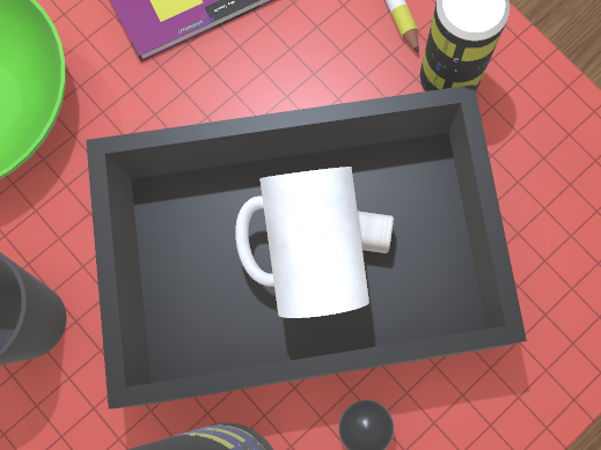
the camera and the ball at column 366, row 428 less than 0.25 m apart? Answer yes or no.
no
Quick check: how far is the spot at column 438, row 275 from the can at column 463, row 31, in meters? Tell me briefly.
That's roughly 0.20 m.
Of the marker at column 395, row 0 and the can at column 463, row 31, which is a longer way from the camera? Tell me briefly.
The marker is farther.
How far does the spot at column 419, row 330 lie from the point of view of this shot, in meters? Tell me briefly.
It's 0.61 m away.
